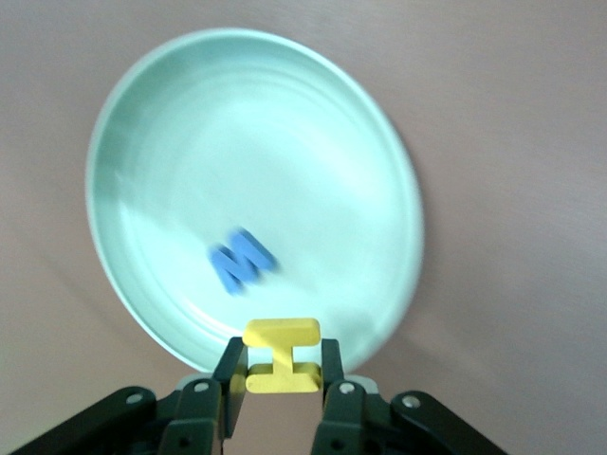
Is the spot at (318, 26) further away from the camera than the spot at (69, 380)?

no

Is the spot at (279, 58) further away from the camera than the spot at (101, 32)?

no

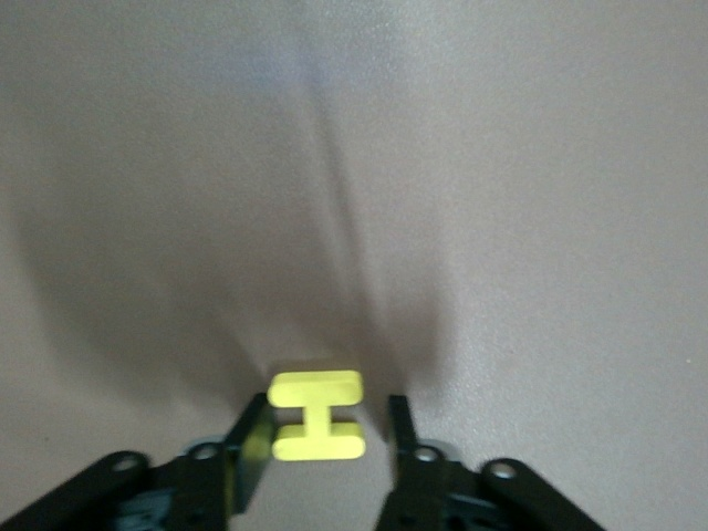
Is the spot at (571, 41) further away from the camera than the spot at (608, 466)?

no

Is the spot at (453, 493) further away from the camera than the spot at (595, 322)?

no

